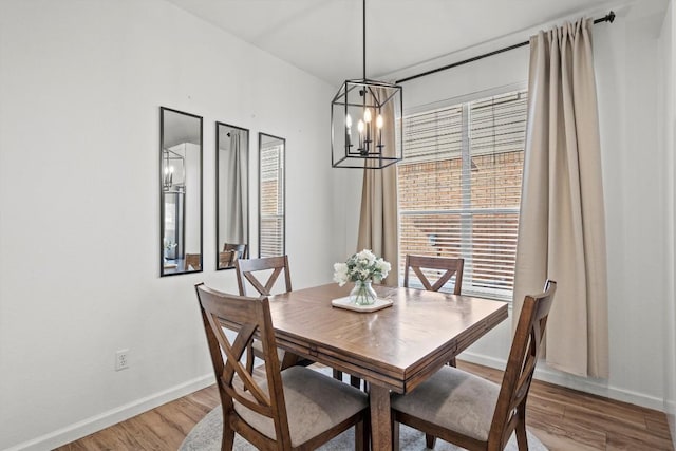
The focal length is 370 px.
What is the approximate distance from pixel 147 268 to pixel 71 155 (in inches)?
30.6

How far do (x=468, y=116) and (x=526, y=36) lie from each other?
704 millimetres

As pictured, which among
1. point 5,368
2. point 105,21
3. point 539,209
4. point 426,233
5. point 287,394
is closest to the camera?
point 287,394

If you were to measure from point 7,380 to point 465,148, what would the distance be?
3.40 m

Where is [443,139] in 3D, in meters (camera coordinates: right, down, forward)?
(0.96, -0.78, 3.34)

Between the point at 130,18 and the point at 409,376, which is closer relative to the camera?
the point at 409,376

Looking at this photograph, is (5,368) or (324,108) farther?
(324,108)

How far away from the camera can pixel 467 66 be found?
317 centimetres

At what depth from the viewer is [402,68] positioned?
3.44 meters

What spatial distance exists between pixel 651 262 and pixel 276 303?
2.40 meters

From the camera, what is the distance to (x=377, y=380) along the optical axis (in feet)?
3.99

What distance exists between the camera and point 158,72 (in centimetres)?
239

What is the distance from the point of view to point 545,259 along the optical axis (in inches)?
104

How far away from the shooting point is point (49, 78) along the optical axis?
1.93m

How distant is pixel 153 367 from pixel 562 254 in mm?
2836

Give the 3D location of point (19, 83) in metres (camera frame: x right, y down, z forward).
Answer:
(-1.60, -0.71, 1.84)

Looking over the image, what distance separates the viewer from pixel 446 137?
332 centimetres

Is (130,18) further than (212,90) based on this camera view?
No

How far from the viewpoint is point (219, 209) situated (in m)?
2.77

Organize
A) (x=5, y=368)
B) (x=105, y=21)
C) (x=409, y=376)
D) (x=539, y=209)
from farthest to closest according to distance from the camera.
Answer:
(x=539, y=209)
(x=105, y=21)
(x=5, y=368)
(x=409, y=376)

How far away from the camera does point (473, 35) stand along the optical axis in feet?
9.30

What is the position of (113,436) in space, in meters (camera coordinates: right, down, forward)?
(-1.25, 1.18, 2.04)

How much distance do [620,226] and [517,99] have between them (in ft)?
3.98
